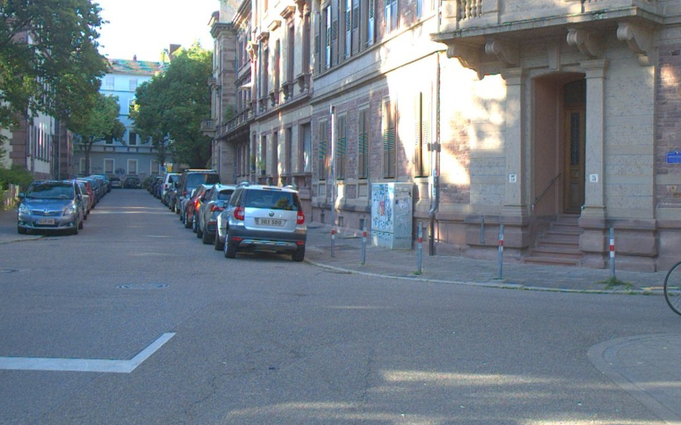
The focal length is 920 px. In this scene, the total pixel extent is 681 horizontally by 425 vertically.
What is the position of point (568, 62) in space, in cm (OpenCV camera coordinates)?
(490, -307, 1942)

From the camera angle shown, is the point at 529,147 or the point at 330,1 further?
the point at 330,1

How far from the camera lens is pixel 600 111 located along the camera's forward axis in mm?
18220

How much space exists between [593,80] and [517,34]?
6.77 ft

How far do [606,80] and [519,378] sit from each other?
1251 cm

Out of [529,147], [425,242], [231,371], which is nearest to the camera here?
[231,371]

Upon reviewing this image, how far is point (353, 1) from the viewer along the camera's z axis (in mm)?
29517

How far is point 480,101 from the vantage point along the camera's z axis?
20.4 meters

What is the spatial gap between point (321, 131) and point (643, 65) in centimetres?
1782

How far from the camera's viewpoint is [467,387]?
659cm

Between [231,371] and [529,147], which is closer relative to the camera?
[231,371]

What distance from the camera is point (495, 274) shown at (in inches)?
634

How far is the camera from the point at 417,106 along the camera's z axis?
76.1 ft

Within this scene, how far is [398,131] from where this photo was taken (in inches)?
970

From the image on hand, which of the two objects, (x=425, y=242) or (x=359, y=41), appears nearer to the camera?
(x=425, y=242)

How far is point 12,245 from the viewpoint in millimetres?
19273

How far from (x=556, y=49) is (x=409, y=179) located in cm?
554

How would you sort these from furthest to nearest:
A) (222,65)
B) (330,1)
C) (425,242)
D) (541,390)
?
(222,65)
(330,1)
(425,242)
(541,390)

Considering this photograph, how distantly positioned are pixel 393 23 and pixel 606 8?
8.92 m

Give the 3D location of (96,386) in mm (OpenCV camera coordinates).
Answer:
(-1672, 1134, 6433)

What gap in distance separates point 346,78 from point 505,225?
11460mm

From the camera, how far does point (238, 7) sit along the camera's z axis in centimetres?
6352

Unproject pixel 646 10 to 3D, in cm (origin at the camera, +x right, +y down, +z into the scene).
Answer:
(582, -366, 1707)
